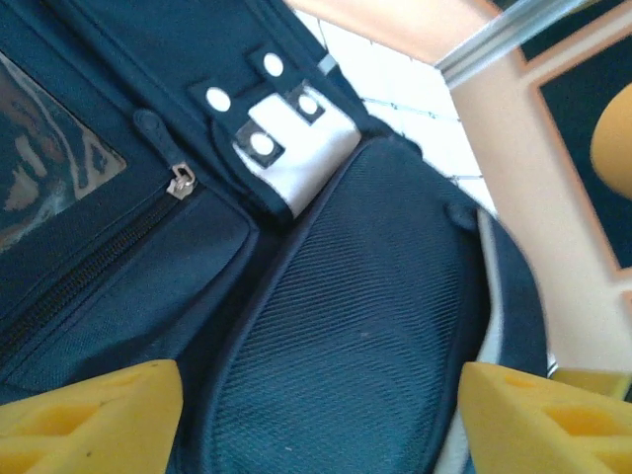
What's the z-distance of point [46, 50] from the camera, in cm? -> Around 16.8 cm
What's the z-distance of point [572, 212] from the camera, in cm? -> Around 60.0 cm
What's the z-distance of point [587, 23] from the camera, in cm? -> Around 57.0 cm
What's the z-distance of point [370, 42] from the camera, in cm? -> Around 51.8 cm
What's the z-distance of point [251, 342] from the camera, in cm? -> Around 14.8 cm
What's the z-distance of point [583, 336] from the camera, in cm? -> Around 59.9 cm
